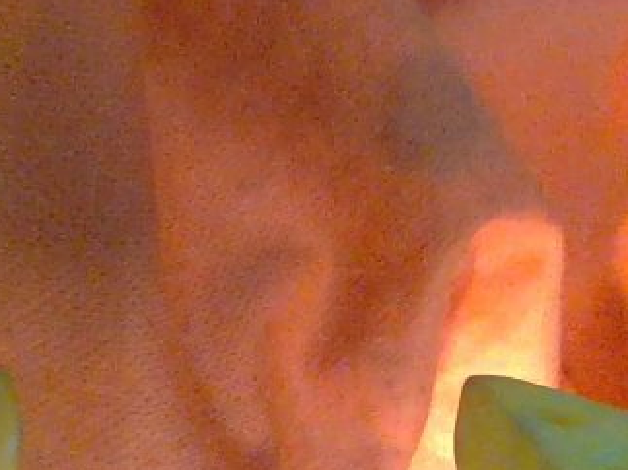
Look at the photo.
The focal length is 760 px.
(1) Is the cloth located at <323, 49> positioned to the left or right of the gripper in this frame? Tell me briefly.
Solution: From what I can see, right.
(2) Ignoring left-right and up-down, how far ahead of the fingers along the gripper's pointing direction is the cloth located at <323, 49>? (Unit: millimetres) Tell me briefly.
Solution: 79 mm more.
